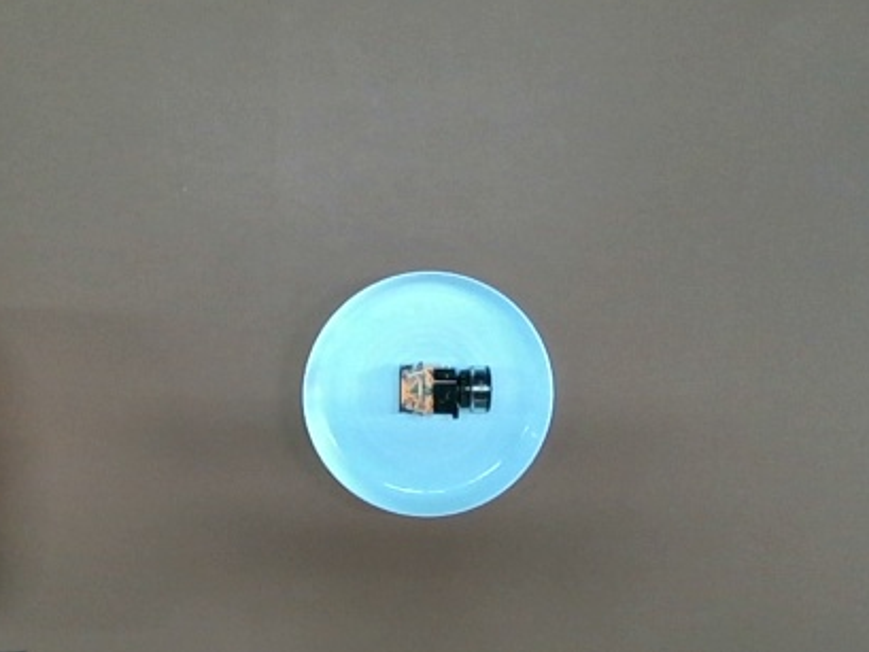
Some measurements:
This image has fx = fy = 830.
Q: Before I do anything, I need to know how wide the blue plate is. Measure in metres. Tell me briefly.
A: Approximately 0.183 metres.
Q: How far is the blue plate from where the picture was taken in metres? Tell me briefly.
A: Roughly 0.628 metres from the viewpoint.
